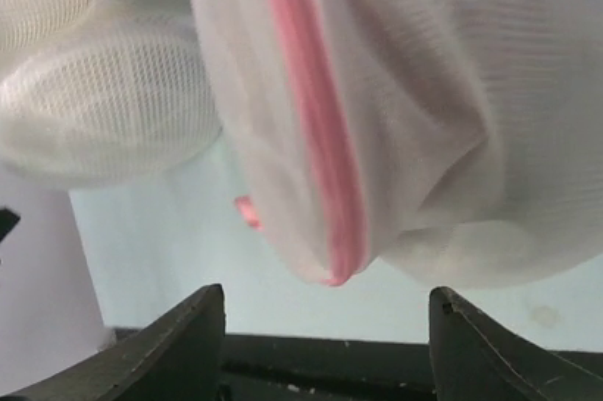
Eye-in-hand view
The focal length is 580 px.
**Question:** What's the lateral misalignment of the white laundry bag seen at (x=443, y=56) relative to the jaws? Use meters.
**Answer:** Estimate: 0.031 m right.

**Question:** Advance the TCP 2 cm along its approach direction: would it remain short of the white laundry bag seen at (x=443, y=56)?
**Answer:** yes

